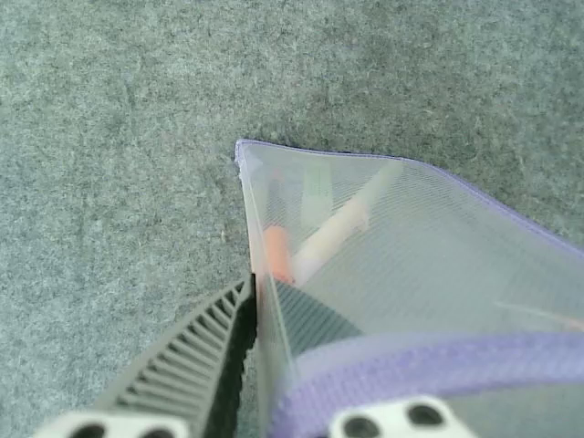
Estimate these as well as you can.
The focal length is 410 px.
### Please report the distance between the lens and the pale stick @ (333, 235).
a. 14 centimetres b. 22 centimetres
b.

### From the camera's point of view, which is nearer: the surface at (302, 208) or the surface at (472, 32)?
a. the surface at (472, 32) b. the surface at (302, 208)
b.

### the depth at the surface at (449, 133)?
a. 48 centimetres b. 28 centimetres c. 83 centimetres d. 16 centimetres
b.

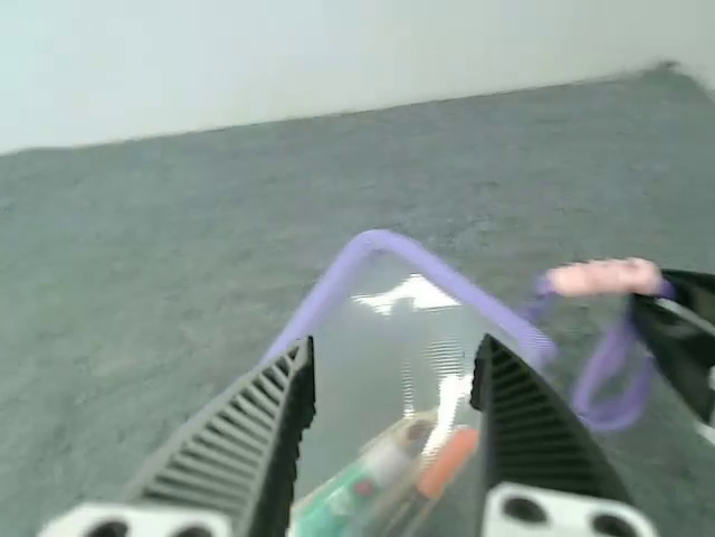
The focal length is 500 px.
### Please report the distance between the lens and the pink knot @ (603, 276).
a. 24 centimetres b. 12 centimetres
a.

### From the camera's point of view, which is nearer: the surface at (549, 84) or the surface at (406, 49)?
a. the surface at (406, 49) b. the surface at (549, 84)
a.

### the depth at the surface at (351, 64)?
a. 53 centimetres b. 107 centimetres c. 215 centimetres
a.

